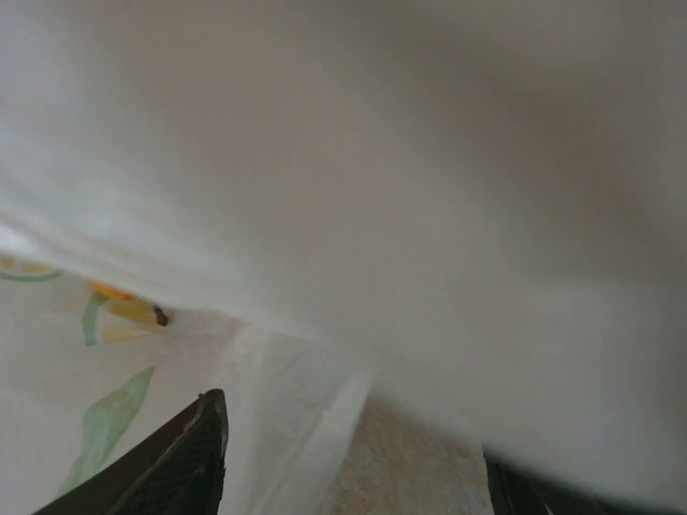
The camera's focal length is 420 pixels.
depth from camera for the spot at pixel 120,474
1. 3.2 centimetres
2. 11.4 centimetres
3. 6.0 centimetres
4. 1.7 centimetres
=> 3.
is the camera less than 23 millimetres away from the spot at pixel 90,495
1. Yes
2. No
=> 2.
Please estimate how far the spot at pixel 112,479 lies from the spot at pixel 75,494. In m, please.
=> 0.005 metres
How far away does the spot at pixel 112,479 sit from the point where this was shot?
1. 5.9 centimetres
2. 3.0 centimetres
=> 1.
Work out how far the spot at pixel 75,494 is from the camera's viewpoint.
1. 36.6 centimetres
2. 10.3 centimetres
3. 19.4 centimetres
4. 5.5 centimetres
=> 4.
